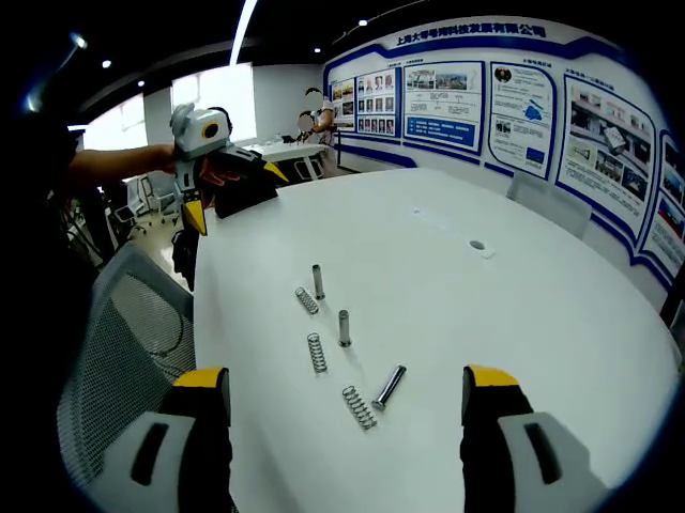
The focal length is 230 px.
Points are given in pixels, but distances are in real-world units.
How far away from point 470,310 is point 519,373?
13.3 cm

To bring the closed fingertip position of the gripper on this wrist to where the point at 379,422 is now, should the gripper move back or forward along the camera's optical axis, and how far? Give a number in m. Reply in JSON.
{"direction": "forward", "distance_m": 0.067}

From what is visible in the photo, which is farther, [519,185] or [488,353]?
[519,185]

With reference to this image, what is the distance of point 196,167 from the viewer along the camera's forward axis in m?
0.26

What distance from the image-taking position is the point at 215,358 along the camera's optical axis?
251mm

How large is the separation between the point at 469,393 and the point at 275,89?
505.7 centimetres

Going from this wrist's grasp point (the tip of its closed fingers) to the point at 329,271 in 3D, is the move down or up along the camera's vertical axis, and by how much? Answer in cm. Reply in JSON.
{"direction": "up", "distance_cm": 4.8}

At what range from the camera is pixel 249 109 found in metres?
3.35

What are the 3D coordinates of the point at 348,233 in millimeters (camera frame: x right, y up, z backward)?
(4, 72, -520)

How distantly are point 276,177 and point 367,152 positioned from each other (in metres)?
3.61

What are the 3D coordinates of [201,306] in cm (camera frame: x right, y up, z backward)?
(-25.3, -7.3, -33.1)

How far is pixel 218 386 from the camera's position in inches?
3.17

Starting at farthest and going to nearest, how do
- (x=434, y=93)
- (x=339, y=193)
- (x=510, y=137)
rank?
(x=434, y=93)
(x=510, y=137)
(x=339, y=193)

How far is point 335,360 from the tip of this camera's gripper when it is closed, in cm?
14.6

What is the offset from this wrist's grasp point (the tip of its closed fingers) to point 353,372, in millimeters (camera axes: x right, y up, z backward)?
(4, -66, -120)

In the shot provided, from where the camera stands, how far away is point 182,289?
33.9cm

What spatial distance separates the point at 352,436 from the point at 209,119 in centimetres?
41.3

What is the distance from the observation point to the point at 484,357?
24.4 cm

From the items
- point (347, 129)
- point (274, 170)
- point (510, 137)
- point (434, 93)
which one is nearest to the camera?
point (274, 170)

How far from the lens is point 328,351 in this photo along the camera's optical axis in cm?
27.1

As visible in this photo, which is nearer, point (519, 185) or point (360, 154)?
point (519, 185)

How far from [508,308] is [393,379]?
0.25 m

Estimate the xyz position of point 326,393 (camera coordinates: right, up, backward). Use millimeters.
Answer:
(-22, -145, -222)

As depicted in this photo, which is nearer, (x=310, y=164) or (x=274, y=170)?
(x=274, y=170)

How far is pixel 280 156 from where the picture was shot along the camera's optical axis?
2.01 metres

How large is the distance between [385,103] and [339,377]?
11.259 ft

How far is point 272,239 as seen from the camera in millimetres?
507
